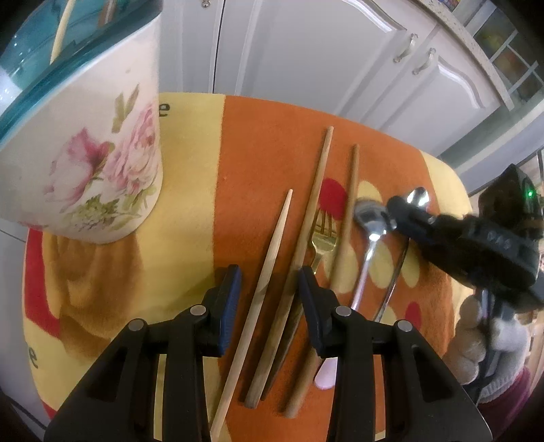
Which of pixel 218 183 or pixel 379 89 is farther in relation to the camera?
pixel 379 89

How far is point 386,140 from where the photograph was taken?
0.687ft

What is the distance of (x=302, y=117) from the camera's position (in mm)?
183

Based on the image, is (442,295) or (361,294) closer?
(361,294)

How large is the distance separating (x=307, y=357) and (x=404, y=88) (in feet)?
2.11

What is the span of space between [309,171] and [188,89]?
50.6cm

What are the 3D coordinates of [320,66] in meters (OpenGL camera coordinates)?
(0.125, 0.377, -0.391)

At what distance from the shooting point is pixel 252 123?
0.545 feet

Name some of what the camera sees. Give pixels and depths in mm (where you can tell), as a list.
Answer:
- pale pink handle (326, 373): 112 mm
- floral holder (102, 163): 52 mm
- gold fork (322, 234): 147 mm
- knitted sleeve (509, 385)
- pale chopstick (272, 258): 132 mm
- small spoon (368, 214): 156 mm

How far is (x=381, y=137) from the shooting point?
0.684 feet

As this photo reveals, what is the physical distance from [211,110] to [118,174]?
0.408ft

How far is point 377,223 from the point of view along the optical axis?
15.2 centimetres

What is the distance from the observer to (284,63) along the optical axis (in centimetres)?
39.3

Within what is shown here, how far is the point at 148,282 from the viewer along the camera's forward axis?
0.361 ft

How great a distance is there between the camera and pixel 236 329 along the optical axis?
0.12 metres

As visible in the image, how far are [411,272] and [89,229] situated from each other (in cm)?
24.0

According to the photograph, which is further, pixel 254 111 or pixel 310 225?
pixel 254 111

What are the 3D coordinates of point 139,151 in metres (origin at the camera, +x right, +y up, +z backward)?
(-0.056, 0.030, -0.074)
